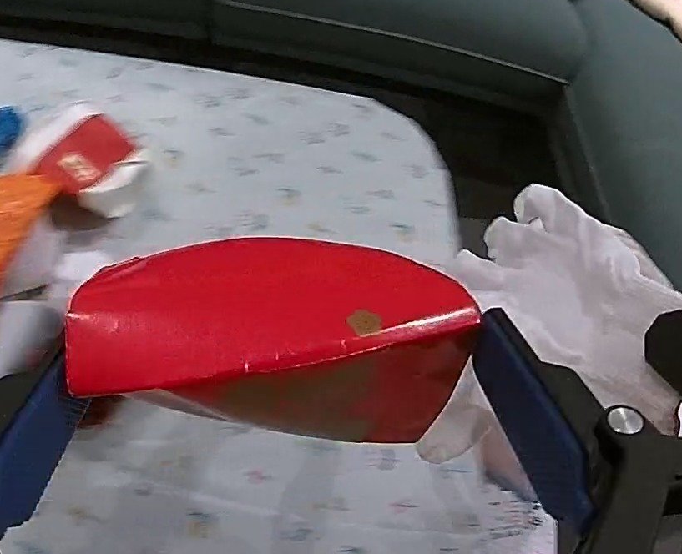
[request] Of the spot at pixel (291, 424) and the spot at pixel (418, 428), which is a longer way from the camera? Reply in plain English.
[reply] Between the spot at pixel (291, 424) and the spot at pixel (418, 428), the greater distance from the camera belongs to the spot at pixel (418, 428).
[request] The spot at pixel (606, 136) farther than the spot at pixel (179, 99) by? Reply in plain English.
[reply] How much farther the spot at pixel (606, 136) is than the spot at pixel (179, 99) from the camera: 0.348 metres.
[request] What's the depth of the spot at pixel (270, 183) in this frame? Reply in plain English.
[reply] The distance between the lens and the spot at pixel (270, 183) is 0.412 metres.
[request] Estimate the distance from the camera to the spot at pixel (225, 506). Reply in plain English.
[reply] The picture puts the spot at pixel (225, 506) at a depth of 0.294 metres.
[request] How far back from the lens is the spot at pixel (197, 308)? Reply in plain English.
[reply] The picture puts the spot at pixel (197, 308) at a depth of 0.103 metres.
